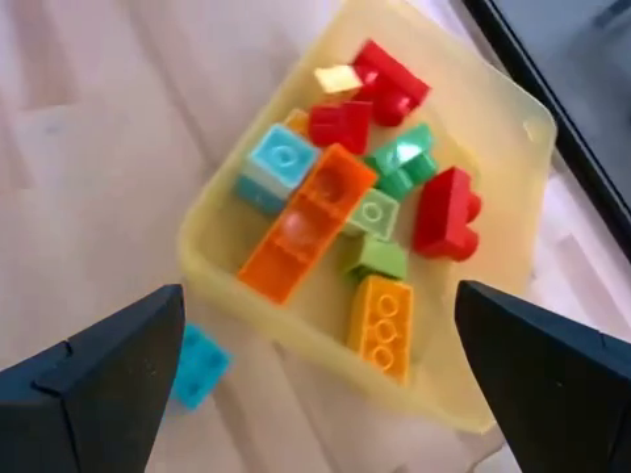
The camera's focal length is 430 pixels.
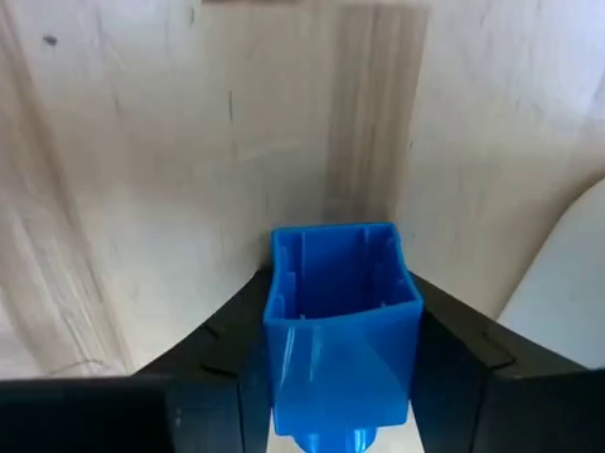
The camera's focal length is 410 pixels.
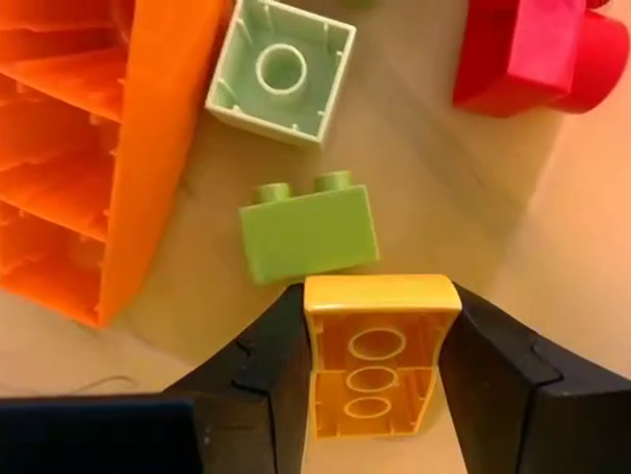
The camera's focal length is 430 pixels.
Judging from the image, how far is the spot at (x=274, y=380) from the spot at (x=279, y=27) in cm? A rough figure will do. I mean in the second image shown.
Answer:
7 centimetres
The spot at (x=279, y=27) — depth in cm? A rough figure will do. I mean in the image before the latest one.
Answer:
8 centimetres
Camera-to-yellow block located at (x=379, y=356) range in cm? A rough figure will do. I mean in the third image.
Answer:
10 centimetres
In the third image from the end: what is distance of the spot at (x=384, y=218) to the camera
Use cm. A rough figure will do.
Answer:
29 centimetres
